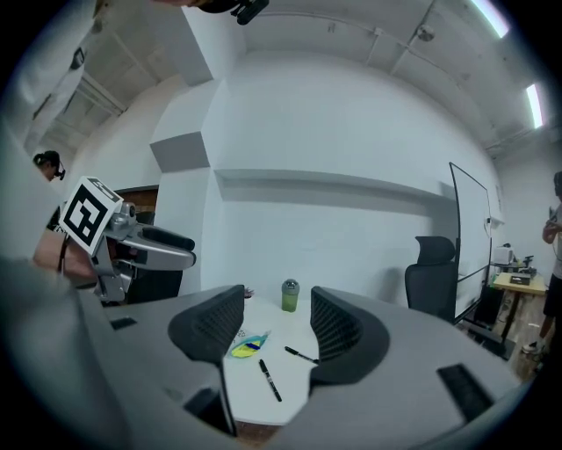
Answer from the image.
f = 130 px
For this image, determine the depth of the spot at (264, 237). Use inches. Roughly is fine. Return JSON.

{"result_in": 32}

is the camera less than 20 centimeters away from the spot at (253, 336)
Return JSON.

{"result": false}

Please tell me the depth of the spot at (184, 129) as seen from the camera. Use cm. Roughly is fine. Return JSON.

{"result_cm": 53}

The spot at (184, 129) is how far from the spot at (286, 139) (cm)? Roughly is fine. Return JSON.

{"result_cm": 57}

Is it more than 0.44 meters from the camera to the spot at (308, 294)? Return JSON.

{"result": true}

